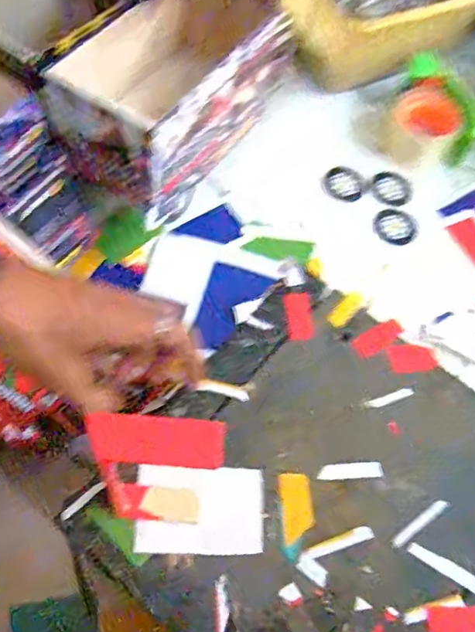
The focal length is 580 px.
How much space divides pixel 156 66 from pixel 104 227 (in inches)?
8.37

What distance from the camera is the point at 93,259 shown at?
0.642m

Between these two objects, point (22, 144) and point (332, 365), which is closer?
point (332, 365)

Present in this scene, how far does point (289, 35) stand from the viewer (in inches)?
29.43

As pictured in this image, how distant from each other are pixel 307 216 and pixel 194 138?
20.0cm

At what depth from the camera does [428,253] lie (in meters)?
0.754

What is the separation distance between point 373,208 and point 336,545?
1.662 feet

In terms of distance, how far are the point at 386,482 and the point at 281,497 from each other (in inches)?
2.94

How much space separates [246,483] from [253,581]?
2.59 inches

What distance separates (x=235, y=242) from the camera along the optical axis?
2.372 ft

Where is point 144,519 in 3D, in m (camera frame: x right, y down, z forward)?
(-0.062, 0.136, 0.364)

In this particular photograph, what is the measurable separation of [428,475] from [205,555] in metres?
0.168

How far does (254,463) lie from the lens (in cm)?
39.7

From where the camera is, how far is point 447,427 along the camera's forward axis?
426 mm

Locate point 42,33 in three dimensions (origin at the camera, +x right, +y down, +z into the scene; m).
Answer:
(-0.236, -0.331, 0.740)

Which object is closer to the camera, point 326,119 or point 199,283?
point 199,283

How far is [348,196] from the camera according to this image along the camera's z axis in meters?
0.786

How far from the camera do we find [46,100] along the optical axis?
1.899 feet

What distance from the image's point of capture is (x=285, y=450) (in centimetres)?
40.5

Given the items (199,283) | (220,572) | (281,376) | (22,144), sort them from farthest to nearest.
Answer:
(199,283), (22,144), (281,376), (220,572)

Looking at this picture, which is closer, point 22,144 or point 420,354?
point 420,354

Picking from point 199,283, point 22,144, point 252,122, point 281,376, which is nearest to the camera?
point 281,376

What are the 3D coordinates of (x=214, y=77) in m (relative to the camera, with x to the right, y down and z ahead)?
(-0.025, -0.227, 0.612)
